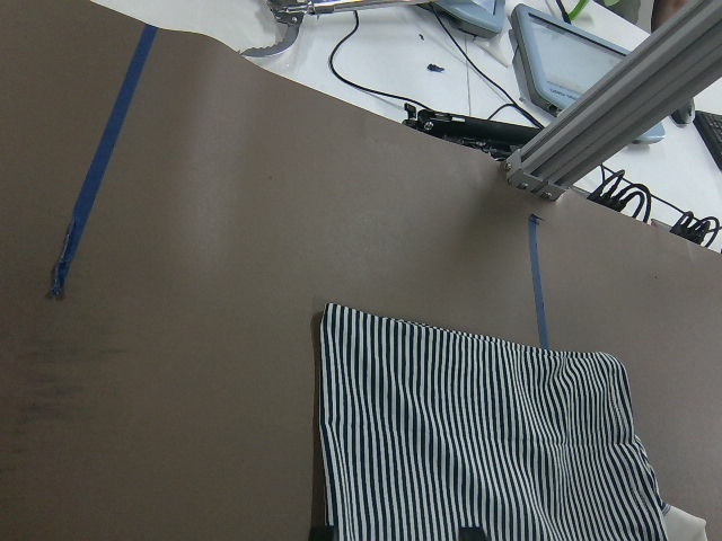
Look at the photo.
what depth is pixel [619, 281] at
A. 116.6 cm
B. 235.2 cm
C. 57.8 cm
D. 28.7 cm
C
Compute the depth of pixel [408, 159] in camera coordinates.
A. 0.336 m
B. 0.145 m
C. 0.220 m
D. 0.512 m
D
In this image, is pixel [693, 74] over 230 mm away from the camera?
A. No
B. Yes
B
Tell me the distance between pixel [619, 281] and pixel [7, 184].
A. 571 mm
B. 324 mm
A
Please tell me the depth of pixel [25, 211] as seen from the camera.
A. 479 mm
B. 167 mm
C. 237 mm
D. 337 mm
D
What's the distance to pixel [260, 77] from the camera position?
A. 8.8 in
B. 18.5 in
B
